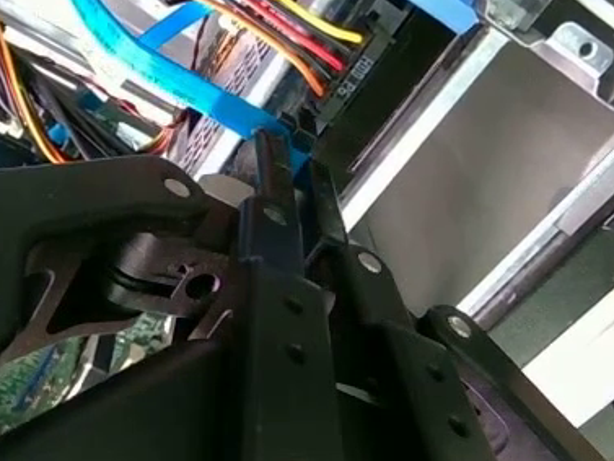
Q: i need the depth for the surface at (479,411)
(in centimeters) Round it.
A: Approx. 12 cm.
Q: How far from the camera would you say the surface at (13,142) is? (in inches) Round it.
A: Approx. 11 in.
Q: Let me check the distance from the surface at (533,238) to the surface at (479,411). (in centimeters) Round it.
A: Approx. 7 cm.
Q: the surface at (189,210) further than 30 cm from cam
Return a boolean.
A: False
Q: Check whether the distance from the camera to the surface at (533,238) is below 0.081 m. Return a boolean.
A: False
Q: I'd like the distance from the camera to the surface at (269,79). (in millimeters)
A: Approx. 164 mm.
